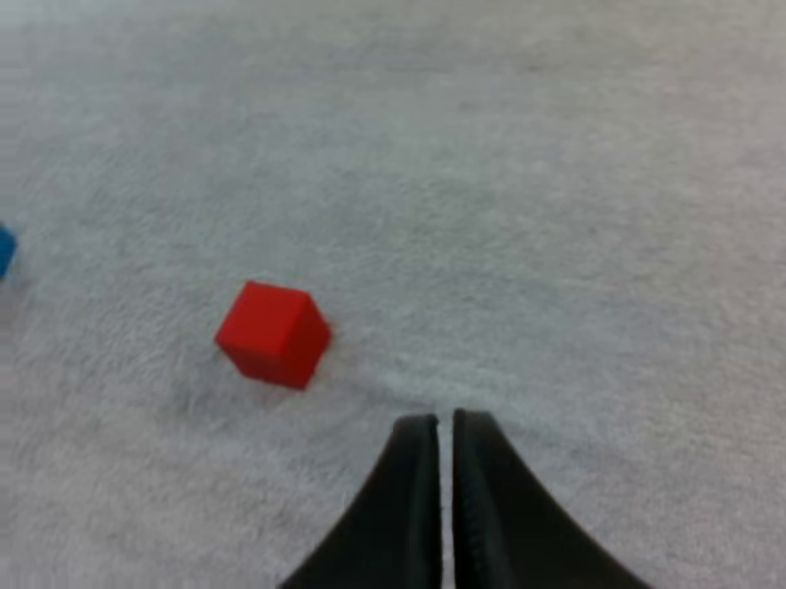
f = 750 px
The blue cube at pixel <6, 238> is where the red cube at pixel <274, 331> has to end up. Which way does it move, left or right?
left
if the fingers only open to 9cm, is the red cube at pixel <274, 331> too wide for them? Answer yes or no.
No
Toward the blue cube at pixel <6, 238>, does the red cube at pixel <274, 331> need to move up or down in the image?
up
